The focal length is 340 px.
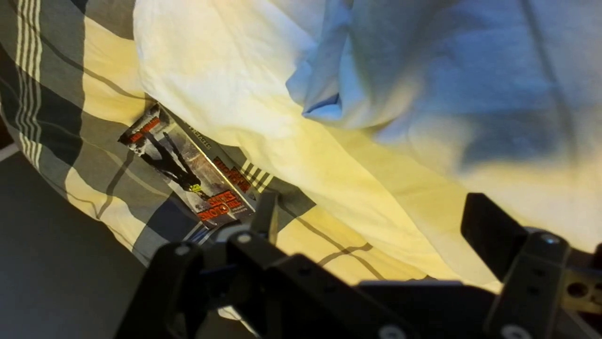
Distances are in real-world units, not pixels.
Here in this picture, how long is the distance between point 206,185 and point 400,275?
266 millimetres

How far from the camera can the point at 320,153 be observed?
0.27m

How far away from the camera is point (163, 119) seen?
0.40 metres

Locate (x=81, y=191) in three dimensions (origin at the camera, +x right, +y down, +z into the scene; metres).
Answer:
(-0.380, 0.036, 0.591)

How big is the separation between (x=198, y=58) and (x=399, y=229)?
21.5 centimetres

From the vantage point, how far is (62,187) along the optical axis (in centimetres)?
60.7

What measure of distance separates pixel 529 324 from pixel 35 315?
1530 millimetres

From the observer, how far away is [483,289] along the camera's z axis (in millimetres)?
94

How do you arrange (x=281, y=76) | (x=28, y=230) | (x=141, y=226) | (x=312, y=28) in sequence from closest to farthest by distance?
(x=312, y=28)
(x=281, y=76)
(x=141, y=226)
(x=28, y=230)

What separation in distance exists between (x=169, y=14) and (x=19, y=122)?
44.6 centimetres

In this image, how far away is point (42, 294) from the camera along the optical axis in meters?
1.22

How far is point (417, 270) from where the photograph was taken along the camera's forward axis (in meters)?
0.40

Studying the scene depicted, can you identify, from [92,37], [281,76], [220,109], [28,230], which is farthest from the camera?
[28,230]

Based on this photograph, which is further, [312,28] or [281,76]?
[281,76]

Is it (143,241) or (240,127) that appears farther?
(143,241)

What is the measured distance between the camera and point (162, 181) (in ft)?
1.66

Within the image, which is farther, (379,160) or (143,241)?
(143,241)

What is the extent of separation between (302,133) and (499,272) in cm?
16.6

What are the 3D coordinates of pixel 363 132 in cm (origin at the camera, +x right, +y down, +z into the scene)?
(3.8, -2.4, 21.6)

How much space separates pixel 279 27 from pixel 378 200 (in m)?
0.15

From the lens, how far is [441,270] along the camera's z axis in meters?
0.32

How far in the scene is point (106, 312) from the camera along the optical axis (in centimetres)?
127.8

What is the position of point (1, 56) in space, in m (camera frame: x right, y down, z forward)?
(-0.409, -0.155, 0.468)
